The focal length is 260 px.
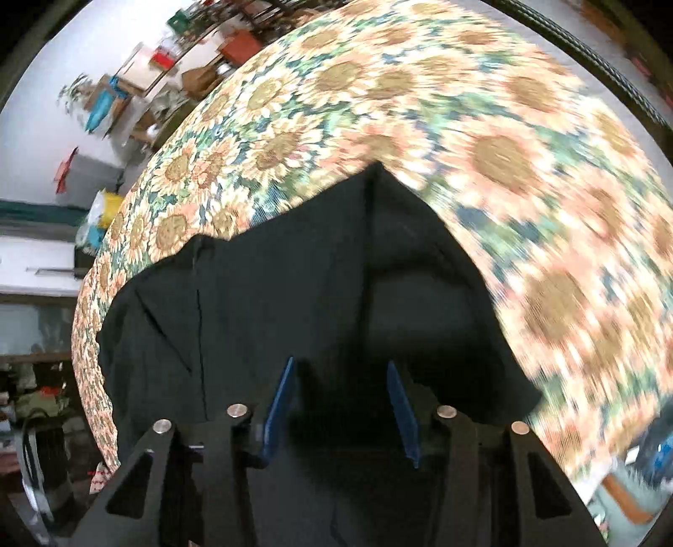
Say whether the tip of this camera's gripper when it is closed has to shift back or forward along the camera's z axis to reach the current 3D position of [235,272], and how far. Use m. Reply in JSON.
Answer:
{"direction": "forward", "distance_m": 0.046}

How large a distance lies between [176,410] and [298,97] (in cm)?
29.6

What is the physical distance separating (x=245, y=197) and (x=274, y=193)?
28mm

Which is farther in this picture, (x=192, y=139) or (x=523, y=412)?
(x=192, y=139)

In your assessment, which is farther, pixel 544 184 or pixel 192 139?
pixel 192 139

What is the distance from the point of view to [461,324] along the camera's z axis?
0.401 feet

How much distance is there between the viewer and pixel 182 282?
0.633 feet

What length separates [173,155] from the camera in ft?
0.797

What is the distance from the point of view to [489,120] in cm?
12.4

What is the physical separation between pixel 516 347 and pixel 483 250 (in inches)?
2.23

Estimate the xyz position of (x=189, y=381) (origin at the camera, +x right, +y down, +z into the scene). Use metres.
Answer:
(-0.120, 0.069, 0.176)

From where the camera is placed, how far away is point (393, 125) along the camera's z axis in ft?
0.489

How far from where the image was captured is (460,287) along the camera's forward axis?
12.6cm

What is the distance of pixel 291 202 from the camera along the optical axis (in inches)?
6.77

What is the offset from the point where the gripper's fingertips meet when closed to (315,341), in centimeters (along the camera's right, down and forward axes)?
(-1.4, -1.0, 1.3)

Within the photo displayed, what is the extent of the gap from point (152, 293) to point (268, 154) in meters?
0.169

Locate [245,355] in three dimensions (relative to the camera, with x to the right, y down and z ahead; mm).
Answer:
(-61, 40, 161)

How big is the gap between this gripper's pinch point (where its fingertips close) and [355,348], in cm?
1.3

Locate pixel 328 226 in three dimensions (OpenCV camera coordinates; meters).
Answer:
(-0.006, -0.041, 0.152)

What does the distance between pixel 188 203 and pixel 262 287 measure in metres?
0.140

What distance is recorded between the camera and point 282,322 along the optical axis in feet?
0.506

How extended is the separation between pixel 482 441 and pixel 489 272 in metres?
0.093

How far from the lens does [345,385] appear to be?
13.3 centimetres

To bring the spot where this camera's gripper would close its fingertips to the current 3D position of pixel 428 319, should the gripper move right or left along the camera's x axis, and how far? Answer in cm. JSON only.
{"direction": "right", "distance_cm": 4.6}
